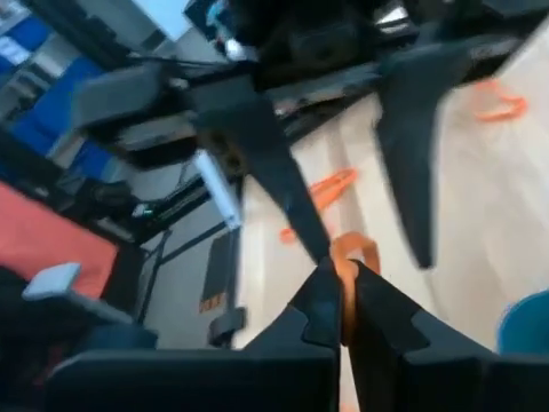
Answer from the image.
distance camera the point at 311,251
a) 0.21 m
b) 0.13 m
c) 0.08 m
b)
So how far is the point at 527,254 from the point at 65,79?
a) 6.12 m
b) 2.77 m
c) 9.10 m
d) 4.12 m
d)
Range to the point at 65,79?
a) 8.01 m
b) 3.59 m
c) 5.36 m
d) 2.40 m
b)
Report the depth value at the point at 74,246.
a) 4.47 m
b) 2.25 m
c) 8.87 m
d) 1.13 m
b)
